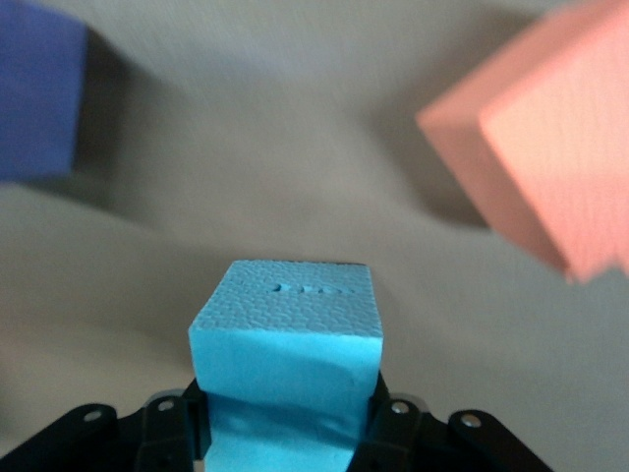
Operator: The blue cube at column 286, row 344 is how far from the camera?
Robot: Somewhere near 117 mm.
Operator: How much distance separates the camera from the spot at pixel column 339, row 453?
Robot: Estimated at 132 mm.
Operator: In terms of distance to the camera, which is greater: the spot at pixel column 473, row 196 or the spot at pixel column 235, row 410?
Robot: That's the spot at pixel column 473, row 196.
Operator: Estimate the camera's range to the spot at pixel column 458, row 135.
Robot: The camera is 113 mm from the spot at pixel column 458, row 135.
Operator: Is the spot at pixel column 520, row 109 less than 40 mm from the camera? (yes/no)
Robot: No.
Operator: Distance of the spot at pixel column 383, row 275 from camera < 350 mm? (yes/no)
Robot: Yes.
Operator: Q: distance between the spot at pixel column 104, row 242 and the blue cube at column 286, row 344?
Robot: Just about 103 mm.
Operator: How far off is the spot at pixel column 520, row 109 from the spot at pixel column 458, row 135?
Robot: roughly 26 mm
